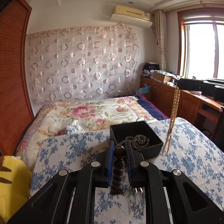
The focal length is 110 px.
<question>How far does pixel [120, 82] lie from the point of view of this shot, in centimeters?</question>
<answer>220.0 centimeters</answer>
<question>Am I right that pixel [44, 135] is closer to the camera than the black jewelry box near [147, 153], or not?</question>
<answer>nope</answer>
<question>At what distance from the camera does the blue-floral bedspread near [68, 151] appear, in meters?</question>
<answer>0.311 meters</answer>
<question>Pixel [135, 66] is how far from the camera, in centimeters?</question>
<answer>216.1 centimeters</answer>
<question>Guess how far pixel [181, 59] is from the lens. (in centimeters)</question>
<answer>154.5 centimeters</answer>
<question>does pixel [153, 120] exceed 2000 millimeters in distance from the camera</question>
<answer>nope</answer>
